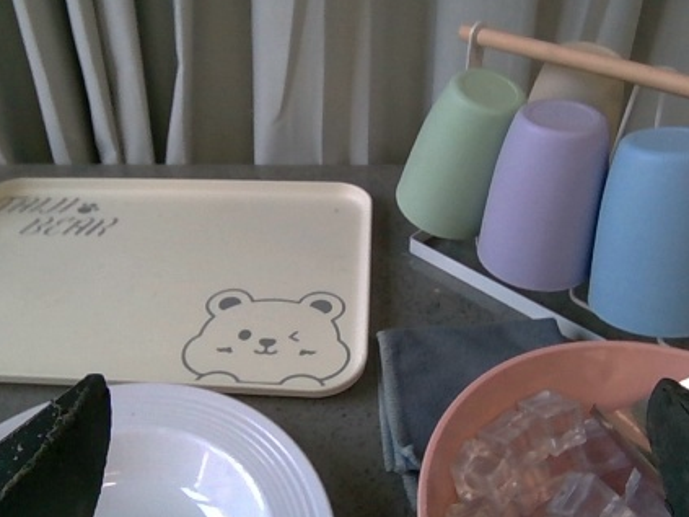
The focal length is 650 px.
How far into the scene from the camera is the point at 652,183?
34.6 cm

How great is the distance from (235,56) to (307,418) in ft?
1.296

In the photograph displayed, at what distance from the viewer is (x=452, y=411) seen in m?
0.281

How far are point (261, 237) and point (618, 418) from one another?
33.9 centimetres

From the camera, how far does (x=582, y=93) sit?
461 millimetres

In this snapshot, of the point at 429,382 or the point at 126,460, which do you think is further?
the point at 429,382

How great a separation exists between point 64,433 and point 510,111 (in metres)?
0.372

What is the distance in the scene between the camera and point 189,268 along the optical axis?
0.527 meters

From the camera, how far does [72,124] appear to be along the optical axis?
66.5 centimetres

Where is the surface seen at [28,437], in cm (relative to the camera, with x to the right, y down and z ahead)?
(-4.0, 2.3, 8.0)

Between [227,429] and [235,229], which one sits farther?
[235,229]

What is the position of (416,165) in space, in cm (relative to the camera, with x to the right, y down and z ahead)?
(5.1, -6.6, 46.5)

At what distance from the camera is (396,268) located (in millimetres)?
527

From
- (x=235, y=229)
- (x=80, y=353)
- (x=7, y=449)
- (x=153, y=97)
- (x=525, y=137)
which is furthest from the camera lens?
(x=153, y=97)

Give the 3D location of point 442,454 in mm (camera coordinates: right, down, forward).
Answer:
(40, 81, 271)

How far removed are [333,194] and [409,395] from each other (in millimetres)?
270

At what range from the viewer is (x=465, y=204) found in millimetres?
452

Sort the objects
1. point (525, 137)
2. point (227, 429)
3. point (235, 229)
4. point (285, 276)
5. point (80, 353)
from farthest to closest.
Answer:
1. point (235, 229)
2. point (285, 276)
3. point (80, 353)
4. point (525, 137)
5. point (227, 429)

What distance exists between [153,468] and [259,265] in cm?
21.4

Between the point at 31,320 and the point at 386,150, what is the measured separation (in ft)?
1.273

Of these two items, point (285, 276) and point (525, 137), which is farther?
point (285, 276)

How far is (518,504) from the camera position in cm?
28.4

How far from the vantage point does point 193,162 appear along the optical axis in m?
0.697
